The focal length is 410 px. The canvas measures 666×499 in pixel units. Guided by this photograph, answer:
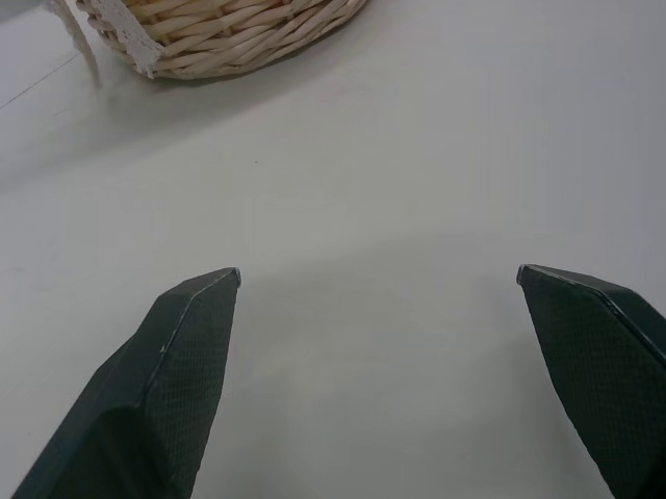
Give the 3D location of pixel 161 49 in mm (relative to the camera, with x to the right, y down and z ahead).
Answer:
(-93, -110, 221)

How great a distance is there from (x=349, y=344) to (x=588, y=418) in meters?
0.064

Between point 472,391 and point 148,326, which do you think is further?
point 472,391

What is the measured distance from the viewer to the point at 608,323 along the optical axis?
6.9 centimetres

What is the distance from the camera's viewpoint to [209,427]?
78 mm

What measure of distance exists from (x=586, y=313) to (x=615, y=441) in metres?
0.022

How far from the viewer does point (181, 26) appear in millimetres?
213

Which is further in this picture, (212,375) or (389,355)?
(389,355)

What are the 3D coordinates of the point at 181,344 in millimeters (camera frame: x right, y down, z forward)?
(-25, 15, 67)

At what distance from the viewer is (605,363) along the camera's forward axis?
70 millimetres

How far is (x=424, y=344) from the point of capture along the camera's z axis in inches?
4.64

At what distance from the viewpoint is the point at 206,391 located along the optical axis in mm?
77

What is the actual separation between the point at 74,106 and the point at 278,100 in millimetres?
151

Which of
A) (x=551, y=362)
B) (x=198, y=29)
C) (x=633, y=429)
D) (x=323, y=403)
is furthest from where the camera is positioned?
(x=198, y=29)

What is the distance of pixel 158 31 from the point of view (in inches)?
8.48

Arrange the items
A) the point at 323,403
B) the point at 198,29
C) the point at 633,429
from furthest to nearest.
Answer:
the point at 198,29 → the point at 323,403 → the point at 633,429

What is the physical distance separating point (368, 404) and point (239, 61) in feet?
0.642

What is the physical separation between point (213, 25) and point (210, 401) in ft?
0.661

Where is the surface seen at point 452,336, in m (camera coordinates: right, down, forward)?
(0.034, 0.024, 0.116)

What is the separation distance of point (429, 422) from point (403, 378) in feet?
0.044

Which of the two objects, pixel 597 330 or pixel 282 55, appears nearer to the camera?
pixel 597 330

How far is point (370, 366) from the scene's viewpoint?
118 millimetres

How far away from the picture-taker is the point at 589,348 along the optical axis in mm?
75
